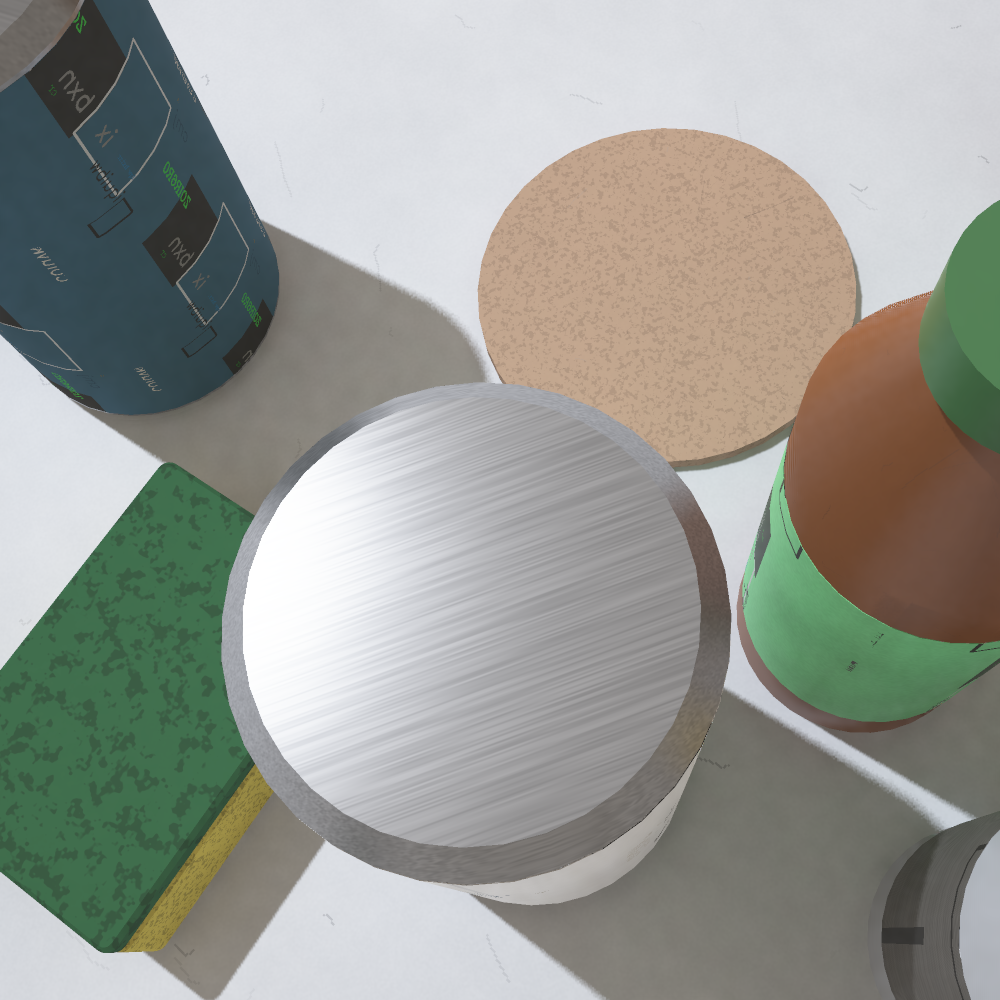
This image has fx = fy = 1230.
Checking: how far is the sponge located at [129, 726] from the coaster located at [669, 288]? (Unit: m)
0.159 metres.
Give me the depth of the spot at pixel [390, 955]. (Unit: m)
0.258 metres.
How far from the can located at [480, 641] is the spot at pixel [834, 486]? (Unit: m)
0.056 metres.
